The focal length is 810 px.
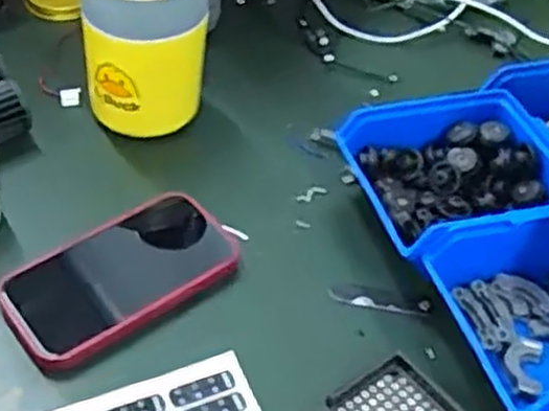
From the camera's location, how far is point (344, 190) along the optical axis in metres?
0.62

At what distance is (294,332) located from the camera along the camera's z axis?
1.669 ft

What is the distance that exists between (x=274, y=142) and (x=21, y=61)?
9.33 inches

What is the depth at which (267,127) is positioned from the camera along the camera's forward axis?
26.02 inches

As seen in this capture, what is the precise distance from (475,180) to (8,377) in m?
0.34

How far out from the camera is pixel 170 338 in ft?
1.66

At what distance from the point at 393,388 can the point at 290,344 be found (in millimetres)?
64

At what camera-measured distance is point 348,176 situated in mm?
625

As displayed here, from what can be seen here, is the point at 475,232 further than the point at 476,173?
No

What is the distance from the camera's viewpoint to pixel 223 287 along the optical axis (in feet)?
1.77

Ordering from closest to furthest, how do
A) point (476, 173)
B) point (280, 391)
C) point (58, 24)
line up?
point (280, 391), point (476, 173), point (58, 24)

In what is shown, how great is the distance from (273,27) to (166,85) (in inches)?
8.09

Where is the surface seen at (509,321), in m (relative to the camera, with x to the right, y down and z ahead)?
(0.142, 0.070, 0.526)

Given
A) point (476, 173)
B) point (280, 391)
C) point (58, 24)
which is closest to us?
point (280, 391)

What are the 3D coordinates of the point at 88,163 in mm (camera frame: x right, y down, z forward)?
(-149, -33, 634)

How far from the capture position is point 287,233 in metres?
0.58

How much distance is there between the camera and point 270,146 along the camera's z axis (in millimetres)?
644

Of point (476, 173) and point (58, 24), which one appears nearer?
point (476, 173)

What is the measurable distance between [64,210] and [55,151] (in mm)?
80

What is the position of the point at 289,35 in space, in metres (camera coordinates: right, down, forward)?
(0.014, -0.160, 0.753)

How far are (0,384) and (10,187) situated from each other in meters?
0.18

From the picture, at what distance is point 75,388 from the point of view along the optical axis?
0.48 m

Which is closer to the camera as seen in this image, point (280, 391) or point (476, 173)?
point (280, 391)
